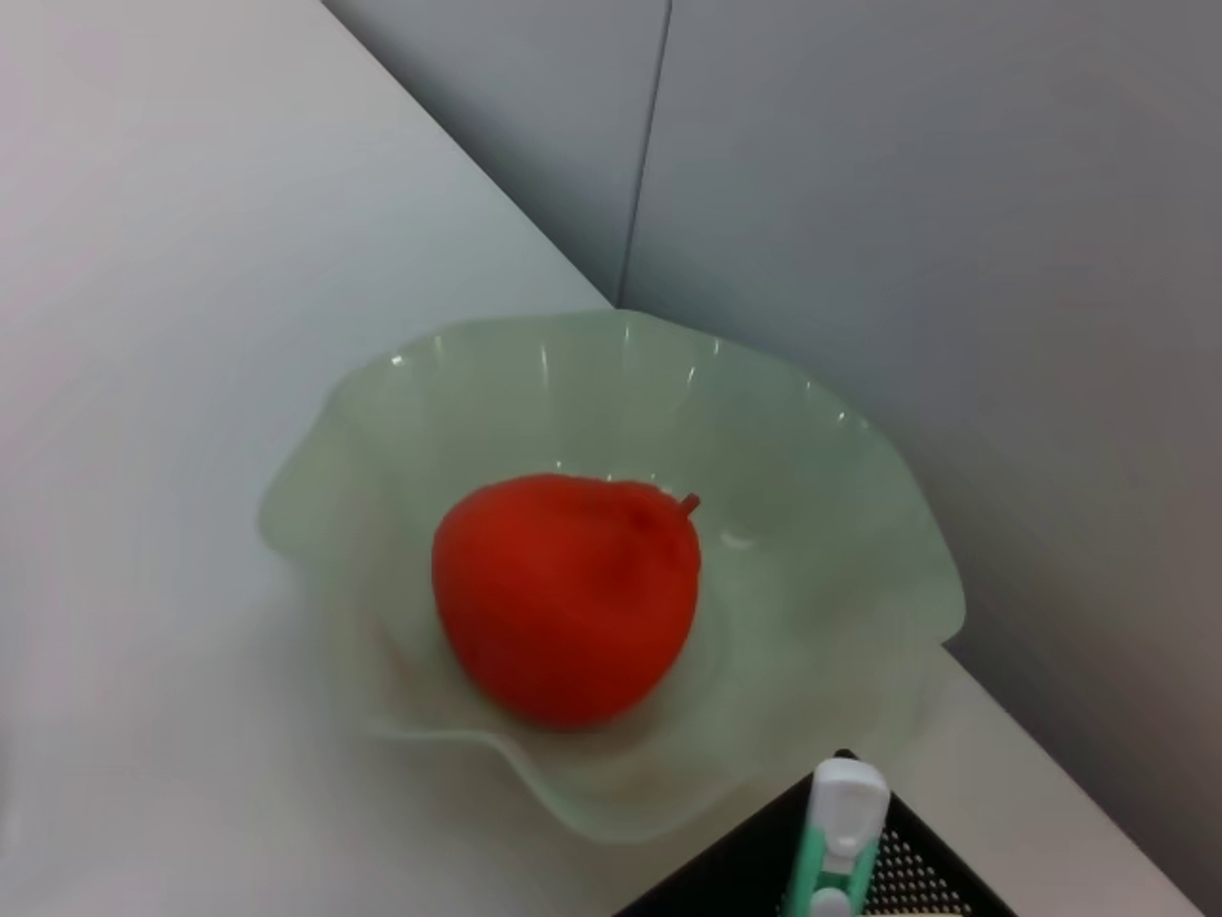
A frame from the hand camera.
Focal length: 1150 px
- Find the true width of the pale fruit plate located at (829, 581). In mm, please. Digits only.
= 205
